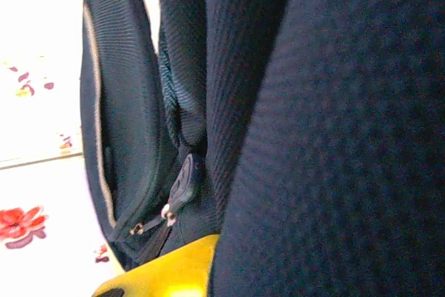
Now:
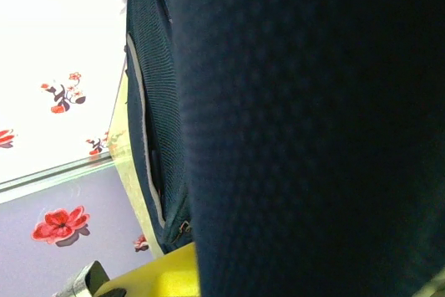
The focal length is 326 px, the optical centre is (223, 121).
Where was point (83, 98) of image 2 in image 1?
[52, 84]
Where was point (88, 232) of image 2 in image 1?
[44, 235]
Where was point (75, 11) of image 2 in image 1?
out of view
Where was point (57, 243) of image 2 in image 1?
[6, 244]
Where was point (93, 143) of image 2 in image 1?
[64, 137]
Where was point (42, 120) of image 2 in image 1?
[1, 104]
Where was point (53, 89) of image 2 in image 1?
[15, 69]
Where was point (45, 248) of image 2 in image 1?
out of view
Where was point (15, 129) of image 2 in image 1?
out of view
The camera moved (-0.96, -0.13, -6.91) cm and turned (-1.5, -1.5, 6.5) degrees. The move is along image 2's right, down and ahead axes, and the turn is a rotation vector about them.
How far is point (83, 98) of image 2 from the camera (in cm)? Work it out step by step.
Same point in image 1: (52, 84)
Lens distortion: small
With the camera's turn undone = (52, 84) rotated by (1.5, 1.5, -6.5) degrees = (59, 95)
Parallax in x = 59 - 83 = -24 px
Pixels from centre = 59 - 223 = -164 px
Depth = (focal length * move right - pixels from centre * move ahead) / parallax = (326 * (-0.96) - (-164) * (-6.91)) / (-24) = (-312.96 - 1133.24) / (-24) = -1446.2 / (-24) = 60.3 cm
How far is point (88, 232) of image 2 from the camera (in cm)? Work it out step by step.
Same point in image 1: (44, 235)
Lens distortion: small
With the camera's turn undone = (44, 235) rotated by (1.5, 1.5, -6.5) degrees = (70, 243)
Parallax in x = 70 - 88 = -18 px
Pixels from centre = 70 - 223 = -153 px
Depth = (focal length * move right - pixels from centre * move ahead) / parallax = (326 * (-0.96) - (-153) * (-6.91)) / (-18) = (-312.96 - 1057.23) / (-18) = -1370.19 / (-18) = 76.1 cm
